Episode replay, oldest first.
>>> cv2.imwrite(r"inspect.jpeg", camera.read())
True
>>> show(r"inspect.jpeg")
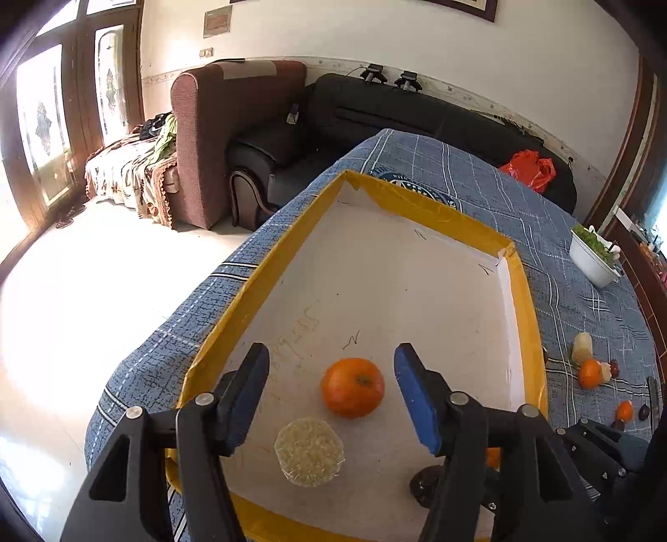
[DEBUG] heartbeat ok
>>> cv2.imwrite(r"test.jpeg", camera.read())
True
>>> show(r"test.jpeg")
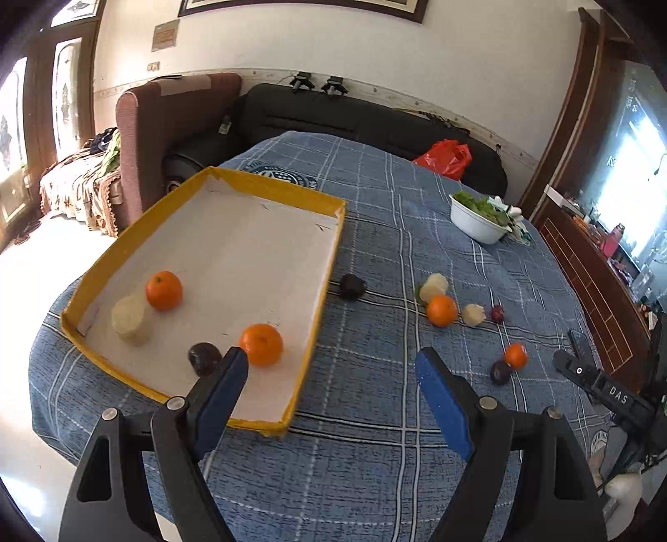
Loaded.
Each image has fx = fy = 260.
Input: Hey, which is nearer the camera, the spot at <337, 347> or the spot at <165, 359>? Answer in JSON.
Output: {"estimate": "spot at <165, 359>"}
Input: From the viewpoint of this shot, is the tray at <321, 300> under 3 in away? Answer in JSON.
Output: {"estimate": false}
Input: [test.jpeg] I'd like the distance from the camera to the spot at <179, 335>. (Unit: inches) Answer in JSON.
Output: {"estimate_in": 7.8}
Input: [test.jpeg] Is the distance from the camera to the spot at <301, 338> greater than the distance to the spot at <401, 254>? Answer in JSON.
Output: {"estimate": false}
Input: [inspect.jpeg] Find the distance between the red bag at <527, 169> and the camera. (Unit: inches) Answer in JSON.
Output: {"estimate_in": 32.5}
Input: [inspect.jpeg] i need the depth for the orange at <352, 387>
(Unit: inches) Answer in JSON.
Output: {"estimate_in": 5.3}
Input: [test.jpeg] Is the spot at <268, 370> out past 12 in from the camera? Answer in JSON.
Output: {"estimate": false}
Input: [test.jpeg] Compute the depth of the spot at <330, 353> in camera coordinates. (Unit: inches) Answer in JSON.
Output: {"estimate_in": 9.1}
